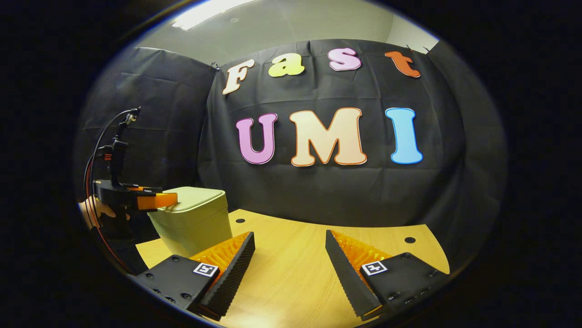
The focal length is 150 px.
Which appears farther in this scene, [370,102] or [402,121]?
[370,102]

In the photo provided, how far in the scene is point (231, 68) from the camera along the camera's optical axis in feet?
2.80

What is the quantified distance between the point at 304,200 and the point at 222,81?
1.20 metres

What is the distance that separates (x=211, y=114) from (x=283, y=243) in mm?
1112

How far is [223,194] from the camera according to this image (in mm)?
371

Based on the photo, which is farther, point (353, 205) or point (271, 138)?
point (271, 138)

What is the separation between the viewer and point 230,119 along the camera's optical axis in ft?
2.86

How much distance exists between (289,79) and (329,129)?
0.43 meters

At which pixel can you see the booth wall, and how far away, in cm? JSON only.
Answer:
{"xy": [327, 191], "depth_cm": 68.6}

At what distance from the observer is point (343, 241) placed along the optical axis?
0.387 ft

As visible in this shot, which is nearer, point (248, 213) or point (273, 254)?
point (273, 254)

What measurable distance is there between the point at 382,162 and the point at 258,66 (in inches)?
40.78

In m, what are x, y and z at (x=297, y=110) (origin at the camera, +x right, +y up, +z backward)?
(0.033, 0.340, -0.708)

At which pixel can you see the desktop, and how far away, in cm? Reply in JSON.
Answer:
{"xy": [300, 269], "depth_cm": 37.7}

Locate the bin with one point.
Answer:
(193,223)

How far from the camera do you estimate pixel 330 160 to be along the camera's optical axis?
26.36 inches

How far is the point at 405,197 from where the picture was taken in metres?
0.53

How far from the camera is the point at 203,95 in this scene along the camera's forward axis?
856mm

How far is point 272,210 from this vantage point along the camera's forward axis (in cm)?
81.7

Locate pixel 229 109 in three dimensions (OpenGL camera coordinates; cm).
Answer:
(-43.2, 46.3, -87.2)
